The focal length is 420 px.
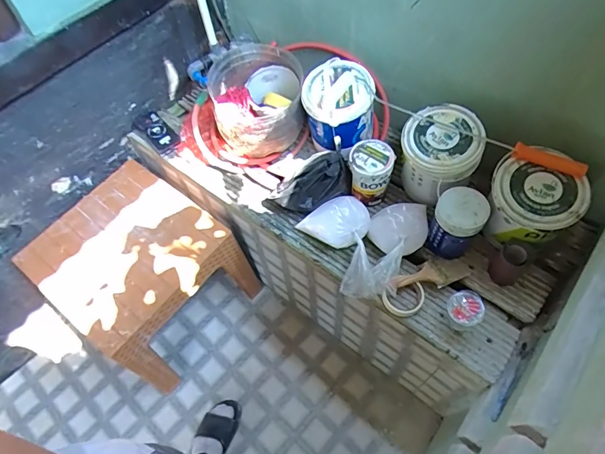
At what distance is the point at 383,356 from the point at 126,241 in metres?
0.843

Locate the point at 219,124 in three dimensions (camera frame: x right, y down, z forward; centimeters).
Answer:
(-22.0, -27.4, 111.5)

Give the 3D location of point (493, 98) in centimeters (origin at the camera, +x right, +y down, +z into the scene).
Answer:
(46.2, -31.1, 101.0)

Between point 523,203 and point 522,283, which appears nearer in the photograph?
point 523,203

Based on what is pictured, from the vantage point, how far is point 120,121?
1208mm

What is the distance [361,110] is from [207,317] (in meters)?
0.954

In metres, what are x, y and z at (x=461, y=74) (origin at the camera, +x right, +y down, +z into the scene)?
(0.382, -0.366, 1.003)

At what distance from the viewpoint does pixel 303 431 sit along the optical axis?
1379mm

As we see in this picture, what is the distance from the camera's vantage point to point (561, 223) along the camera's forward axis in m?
0.841

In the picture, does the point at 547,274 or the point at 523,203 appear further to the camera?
the point at 547,274

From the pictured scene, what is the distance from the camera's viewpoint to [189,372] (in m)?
1.469

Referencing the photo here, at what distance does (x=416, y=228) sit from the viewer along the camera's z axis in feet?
3.311

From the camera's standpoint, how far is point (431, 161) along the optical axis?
950mm

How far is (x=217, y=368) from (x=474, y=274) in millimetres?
934

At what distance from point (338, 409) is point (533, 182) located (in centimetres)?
94.7

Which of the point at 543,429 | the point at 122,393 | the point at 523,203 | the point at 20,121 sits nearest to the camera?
the point at 543,429

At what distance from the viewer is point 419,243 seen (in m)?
1.023

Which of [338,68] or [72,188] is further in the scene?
[72,188]

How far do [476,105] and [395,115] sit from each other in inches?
8.22

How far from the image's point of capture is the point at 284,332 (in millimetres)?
1527

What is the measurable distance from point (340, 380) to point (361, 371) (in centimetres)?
8.0

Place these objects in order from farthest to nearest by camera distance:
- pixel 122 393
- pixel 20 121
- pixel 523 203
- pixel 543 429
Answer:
pixel 122 393, pixel 20 121, pixel 523 203, pixel 543 429

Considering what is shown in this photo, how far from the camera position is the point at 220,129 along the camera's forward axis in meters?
1.130
